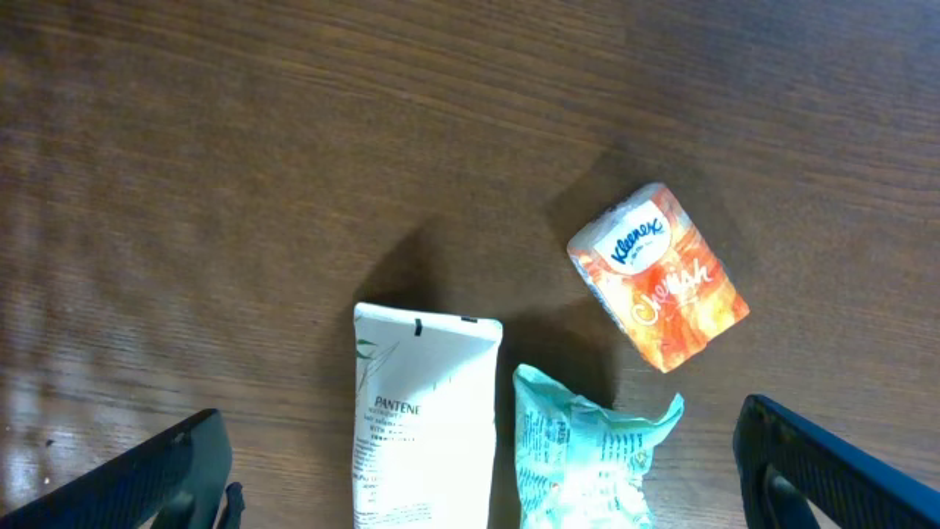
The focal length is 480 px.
hey, in this photo is the orange-red pack at x=648, y=265 on the left or right side of the tube at x=426, y=353?
Options: right | left
Answer: right
For moving the tube at x=426, y=353 to the orange-red pack at x=648, y=265, state the direction in the image: up or down.
Options: down | up
Answer: up
Locate the pale green pouch at x=585, y=445 first; is the tube at x=426, y=353 on its left or right side in the image?
Options: right | left
Answer: left
Should the tube at x=426, y=353 go down or up in the frame in order to reach the pale green pouch at x=585, y=445?
Options: up | down
Answer: down
fingertips past the tube at x=426, y=353 after moving the gripper 19 centimeters forward?
Options: Yes | No
Answer: Yes
